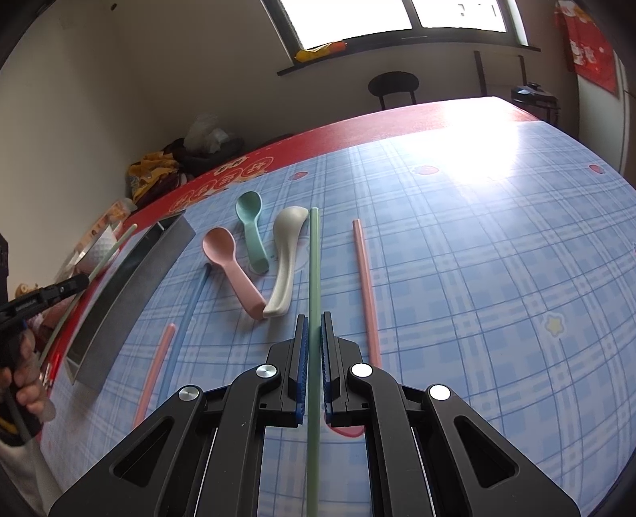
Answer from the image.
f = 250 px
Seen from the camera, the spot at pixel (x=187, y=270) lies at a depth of 274 millimeters.
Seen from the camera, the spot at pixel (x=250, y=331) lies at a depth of 175 millimeters.
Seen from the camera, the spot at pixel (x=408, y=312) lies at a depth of 143 millimeters.
